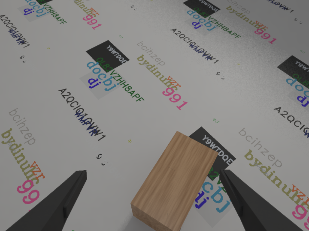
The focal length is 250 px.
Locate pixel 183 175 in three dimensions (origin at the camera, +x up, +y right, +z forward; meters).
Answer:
(-0.052, 0.025, 0.216)

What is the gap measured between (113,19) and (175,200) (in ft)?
1.051

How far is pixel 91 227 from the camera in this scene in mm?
238

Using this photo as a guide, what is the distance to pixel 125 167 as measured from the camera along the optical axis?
272 mm

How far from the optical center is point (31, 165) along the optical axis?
27.0cm

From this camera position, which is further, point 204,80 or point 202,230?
point 204,80

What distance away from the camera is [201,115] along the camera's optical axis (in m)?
0.312

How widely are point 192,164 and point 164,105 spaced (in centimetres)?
11.4

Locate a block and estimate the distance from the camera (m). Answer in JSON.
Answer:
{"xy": [173, 184], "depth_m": 0.211}

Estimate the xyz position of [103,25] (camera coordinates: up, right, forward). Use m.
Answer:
(0.146, -0.083, 0.401)

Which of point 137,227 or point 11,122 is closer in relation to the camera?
point 137,227

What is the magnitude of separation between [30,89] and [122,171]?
6.65 inches

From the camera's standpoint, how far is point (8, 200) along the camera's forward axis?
0.249 meters

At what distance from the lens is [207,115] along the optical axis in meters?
0.313

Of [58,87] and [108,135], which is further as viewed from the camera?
[58,87]

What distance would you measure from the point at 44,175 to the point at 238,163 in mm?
213

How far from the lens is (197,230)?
0.239 meters

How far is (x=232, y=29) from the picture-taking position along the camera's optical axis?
15.98 inches
